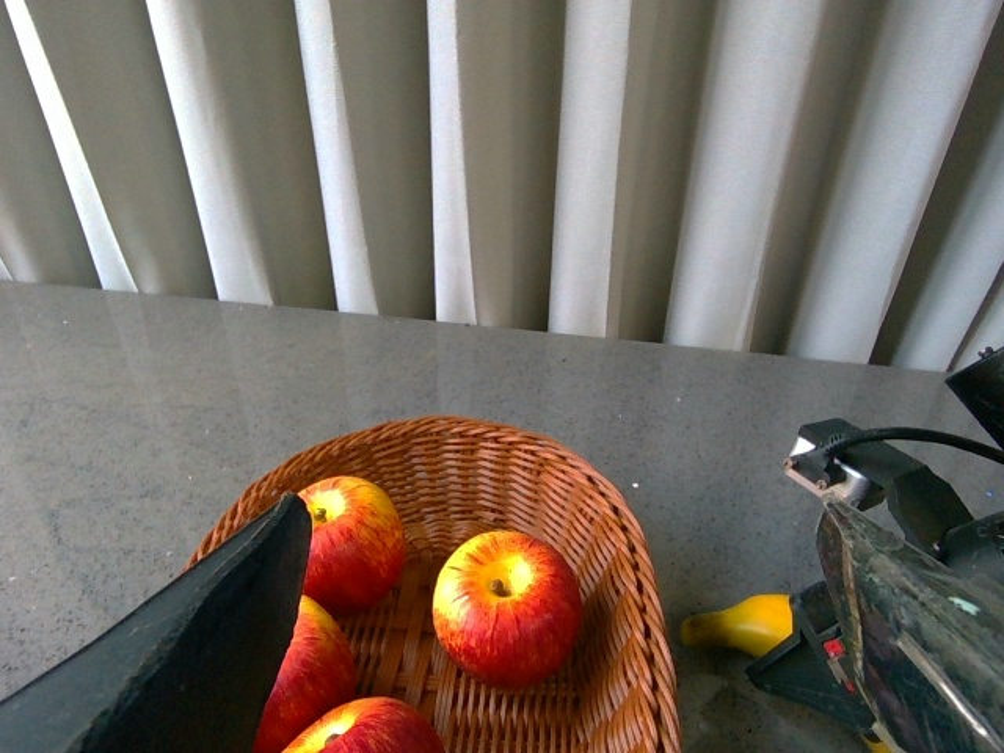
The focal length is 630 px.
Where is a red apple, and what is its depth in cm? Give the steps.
Pixel: (507, 603)
Edge pixels: (439, 574), (574, 641)
Size in the image = sqrt((574 - 439)**2 + (641 - 574)**2) = 151 px
Actual size ~ 7.0 cm
Distance from the camera = focal length * actual size / size in the image = 630 * 7.0 / 151 = 29.2 cm
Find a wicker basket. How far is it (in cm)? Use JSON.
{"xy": [461, 477], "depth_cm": 41.9}
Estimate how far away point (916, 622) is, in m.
0.076
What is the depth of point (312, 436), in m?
0.527
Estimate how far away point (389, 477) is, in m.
0.413
